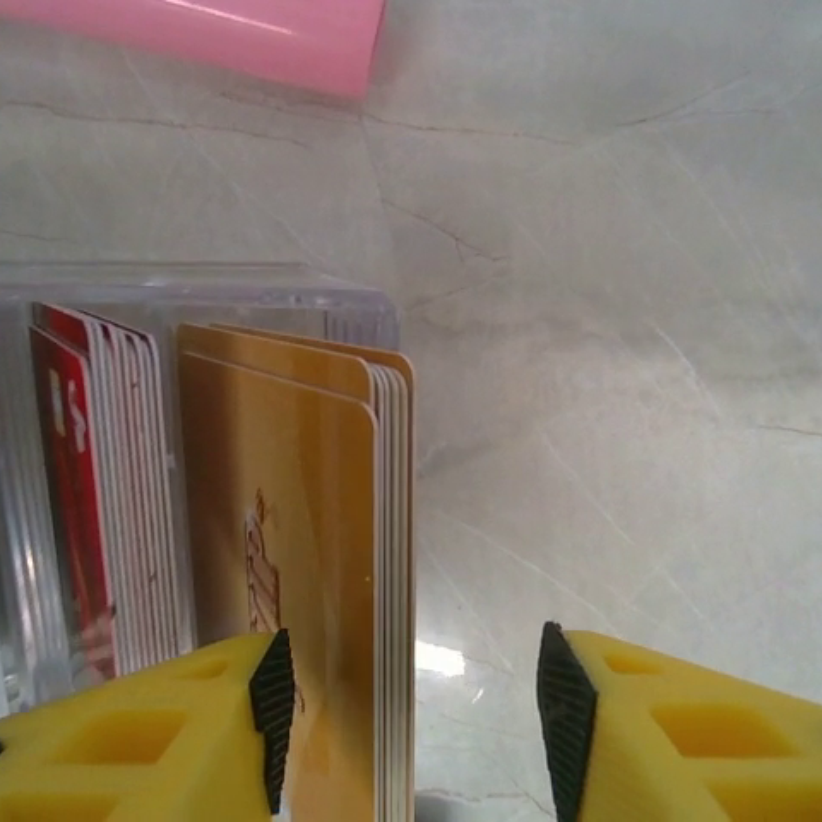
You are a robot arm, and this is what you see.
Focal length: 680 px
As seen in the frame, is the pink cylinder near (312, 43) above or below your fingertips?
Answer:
above
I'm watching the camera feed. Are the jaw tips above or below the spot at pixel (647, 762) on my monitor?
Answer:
above
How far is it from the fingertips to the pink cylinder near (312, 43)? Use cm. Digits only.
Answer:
10.4
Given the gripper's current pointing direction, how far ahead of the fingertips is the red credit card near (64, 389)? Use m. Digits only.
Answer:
0.024
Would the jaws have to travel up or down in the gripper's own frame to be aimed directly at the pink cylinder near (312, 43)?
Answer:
up
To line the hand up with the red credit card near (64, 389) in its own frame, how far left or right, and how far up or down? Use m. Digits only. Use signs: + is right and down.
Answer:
[-0.053, -0.031]
